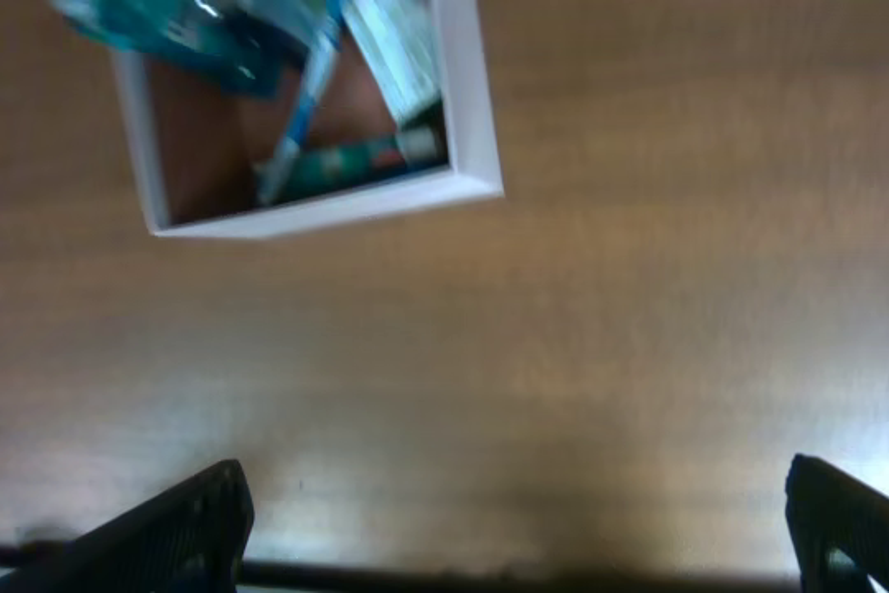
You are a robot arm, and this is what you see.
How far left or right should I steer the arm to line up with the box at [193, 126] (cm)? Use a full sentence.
The TCP must translate sideways to align with the box at [193, 126], by 20.7 centimetres to the left.
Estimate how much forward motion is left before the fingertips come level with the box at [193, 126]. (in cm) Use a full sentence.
The gripper's remaining advance to be level with the box at [193, 126] is 28.8 centimetres.
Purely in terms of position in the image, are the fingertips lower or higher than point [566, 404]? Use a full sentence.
The fingertips are lower in the image.
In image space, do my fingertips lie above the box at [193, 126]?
No.
